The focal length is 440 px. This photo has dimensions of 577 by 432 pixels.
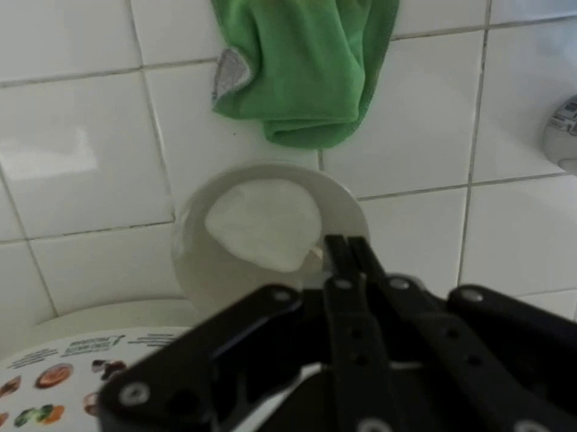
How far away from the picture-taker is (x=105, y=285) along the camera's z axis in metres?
0.35

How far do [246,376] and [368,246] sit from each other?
2.66 inches

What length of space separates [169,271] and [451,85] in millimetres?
248

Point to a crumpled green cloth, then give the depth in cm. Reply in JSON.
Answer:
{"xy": [308, 77], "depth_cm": 26.1}

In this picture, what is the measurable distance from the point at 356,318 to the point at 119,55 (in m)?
0.24

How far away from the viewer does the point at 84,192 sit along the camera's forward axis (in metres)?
0.31

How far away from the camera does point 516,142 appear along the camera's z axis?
328mm

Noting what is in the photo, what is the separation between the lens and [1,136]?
0.29 m

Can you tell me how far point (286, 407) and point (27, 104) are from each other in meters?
0.28

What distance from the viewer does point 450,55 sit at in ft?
0.97

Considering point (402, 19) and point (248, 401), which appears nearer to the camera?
point (248, 401)

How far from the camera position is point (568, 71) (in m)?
0.31

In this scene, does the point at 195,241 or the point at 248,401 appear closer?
the point at 248,401

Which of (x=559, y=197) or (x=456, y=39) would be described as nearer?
(x=456, y=39)

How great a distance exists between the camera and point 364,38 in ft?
0.90

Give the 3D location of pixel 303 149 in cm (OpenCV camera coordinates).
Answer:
(1.1, -4.7, 31.2)

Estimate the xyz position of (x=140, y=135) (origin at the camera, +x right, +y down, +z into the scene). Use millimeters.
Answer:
(-102, -55, 298)

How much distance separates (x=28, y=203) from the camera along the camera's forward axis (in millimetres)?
311
